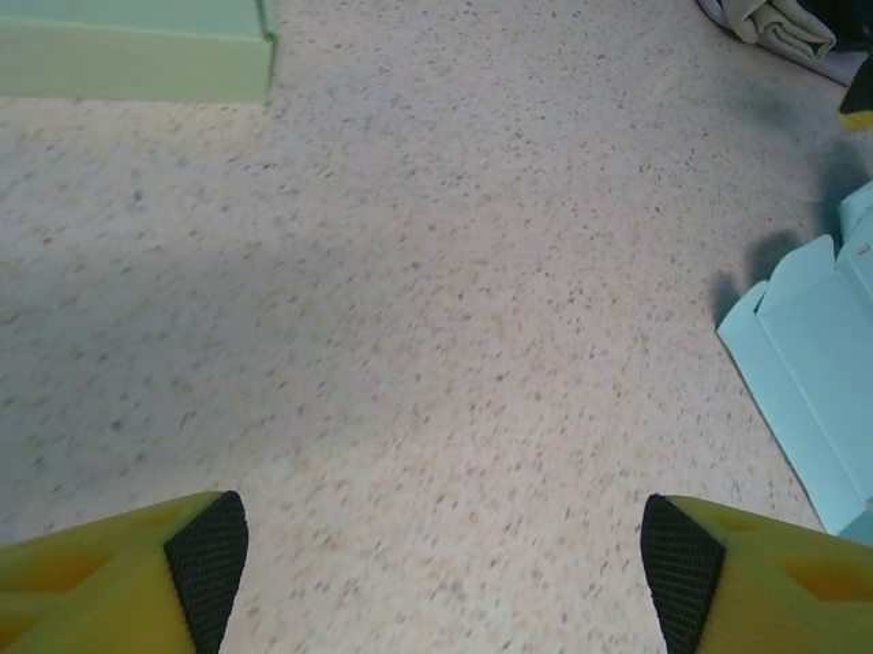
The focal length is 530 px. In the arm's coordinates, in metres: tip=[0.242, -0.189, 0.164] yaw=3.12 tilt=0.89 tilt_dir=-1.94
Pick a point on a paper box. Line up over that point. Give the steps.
Paper box: at (188, 51)
Where the gripper would land: (307, 520)
Gap right in the image ≈ -0.076 m
Gap up in the image ≈ 0.200 m
Image right, in the arm's axes = (cos(yaw), sin(yaw)) = (cos(3.12), sin(3.12)) = (-1.000, 0.022)
Image up, in the arm's axes = (-sin(yaw), cos(yaw)) = (-0.022, -1.000)
Move = gap right · image right + gap up · image up = -0.076 · (-1.000, 0.022) + 0.200 · (-0.022, -1.000) = (0.072, -0.202) m
New position = tip + move = (0.242, -0.189) + (0.072, -0.202) = (0.314, -0.391) m
Length of the move = √(0.072² + (-0.202)²) = 0.214 m
Lined up before moving (within 0.02 m)? 0.214 ≥ 0.02, so no
